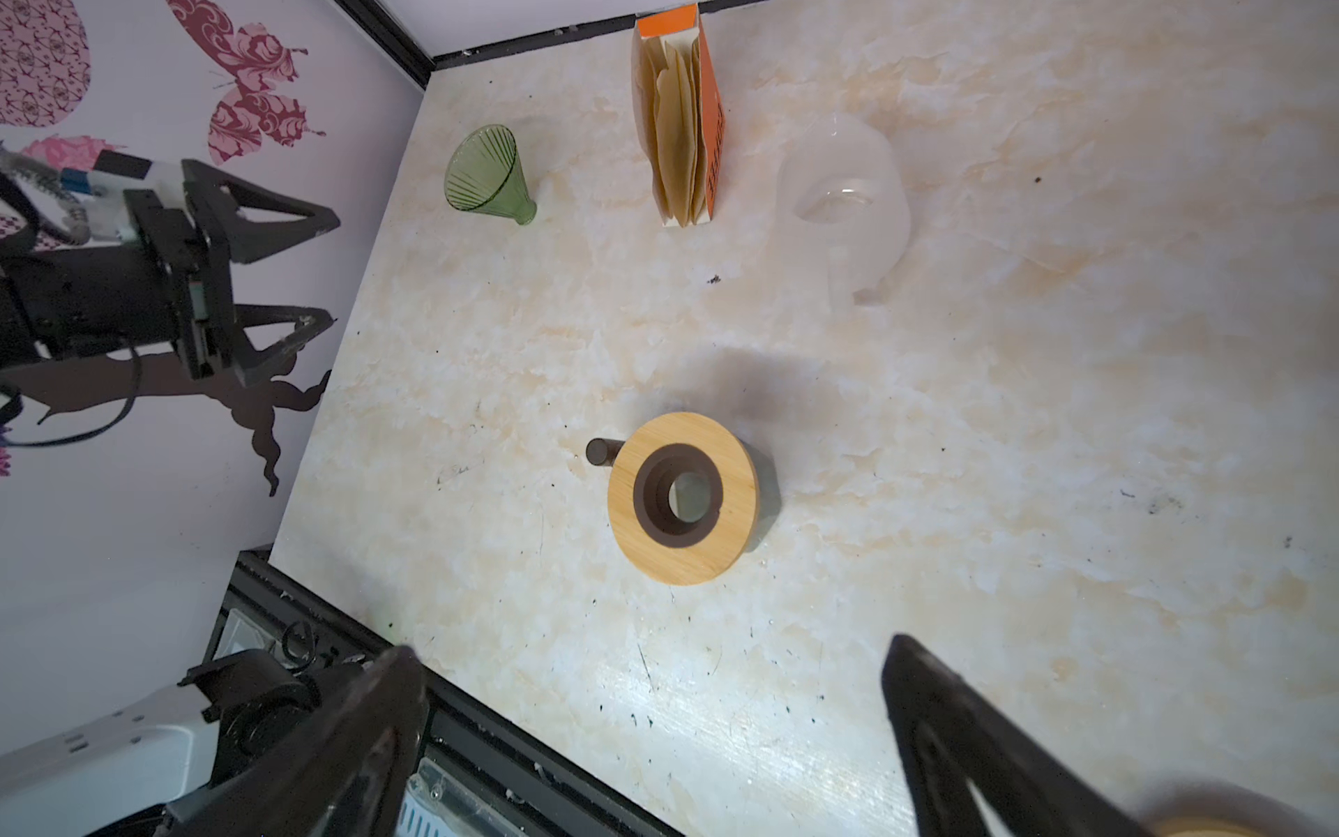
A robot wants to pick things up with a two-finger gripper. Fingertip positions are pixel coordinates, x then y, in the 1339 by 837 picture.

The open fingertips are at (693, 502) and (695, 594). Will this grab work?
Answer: Yes

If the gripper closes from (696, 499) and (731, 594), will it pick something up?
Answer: Yes

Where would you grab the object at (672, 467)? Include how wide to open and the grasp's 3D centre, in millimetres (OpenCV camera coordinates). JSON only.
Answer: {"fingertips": [[694, 495], [706, 406]], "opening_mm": 59, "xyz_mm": [34, 35, 327]}

